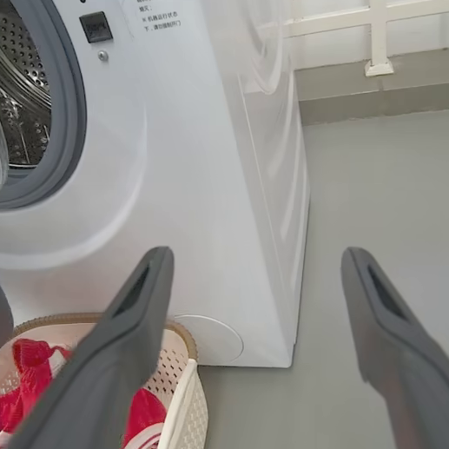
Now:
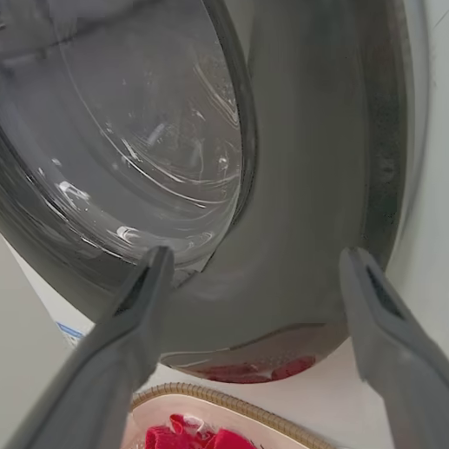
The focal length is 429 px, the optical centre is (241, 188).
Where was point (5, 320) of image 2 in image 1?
out of view
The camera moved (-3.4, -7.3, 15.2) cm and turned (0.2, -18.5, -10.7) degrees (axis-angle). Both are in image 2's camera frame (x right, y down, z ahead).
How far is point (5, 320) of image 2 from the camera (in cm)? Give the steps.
Same point in image 1: out of view, so can't triangulate
Depth: about 85.2 cm
